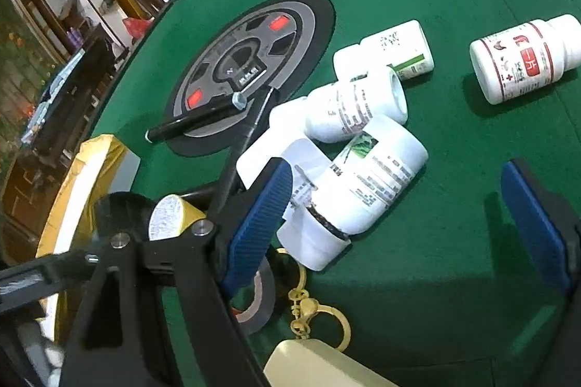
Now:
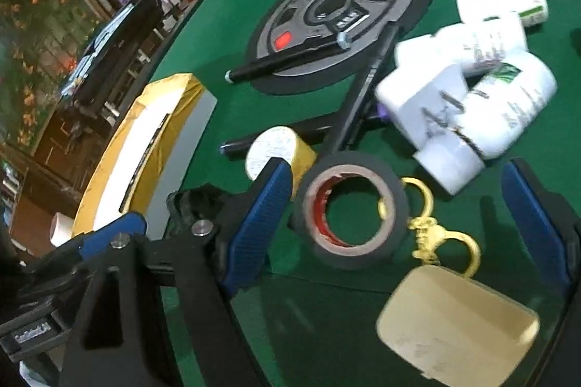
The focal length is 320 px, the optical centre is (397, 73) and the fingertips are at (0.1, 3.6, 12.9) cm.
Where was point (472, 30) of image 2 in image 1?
[337, 93]
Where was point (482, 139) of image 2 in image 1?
[336, 217]
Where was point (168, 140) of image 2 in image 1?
[97, 200]
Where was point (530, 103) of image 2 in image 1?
[388, 176]
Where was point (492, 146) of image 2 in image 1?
[349, 223]
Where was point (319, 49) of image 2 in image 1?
[220, 109]
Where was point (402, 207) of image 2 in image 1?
[269, 282]
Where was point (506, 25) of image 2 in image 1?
[375, 84]
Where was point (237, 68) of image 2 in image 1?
[153, 128]
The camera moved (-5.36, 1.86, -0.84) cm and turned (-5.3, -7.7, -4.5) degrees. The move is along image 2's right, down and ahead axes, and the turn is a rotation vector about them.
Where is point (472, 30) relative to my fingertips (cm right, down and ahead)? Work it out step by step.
Same point in image 1: (337, 93)
Lens distortion: small
With the camera's turn undone = (337, 93) rotated by (5.3, 7.7, 4.5) degrees = (380, 60)
Disparity in x = 380 - 472 = -92 px
Pixels from centre = 380 - 397 = -17 px
Depth = (focal length * move right - pixels from centre * move ahead) / disparity = (320 * (-5.36) - (-17) * (-0.84)) / (-92) = (-1715.2 - 14.28) / (-92) = -1729.48 / (-92) = 18.8 cm
Right of the camera = (x - centre x) * depth / focal length = (472 - 397) * 18.8 / 320 = 4.4 cm
Down from the camera = (y - centre y) * depth / focal length = (30 - 73) * 18.8 / 320 = -2.5 cm
Offset = (right, down, depth) - fingertips = (4.4, -2.5, 18.8) - (0.1, 3.6, 12.9) = (4.3, -6.1, 5.9) cm
Would the fingertips close on that exact spot? no
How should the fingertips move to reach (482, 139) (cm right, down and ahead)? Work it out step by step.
Same point in image 1: (336, 217)
Lens distortion: too large to triangulate
Depth by eye ~ 14.5 cm
Right of the camera ~ 4.0 cm
Down from the camera ~ 3.1 cm
Offset = (right, down, depth) - fingertips = (4.0, 3.1, 14.5) - (0.1, 3.6, 12.9) = (3.9, -0.5, 1.6) cm
Would the fingertips close on that exact spot? no
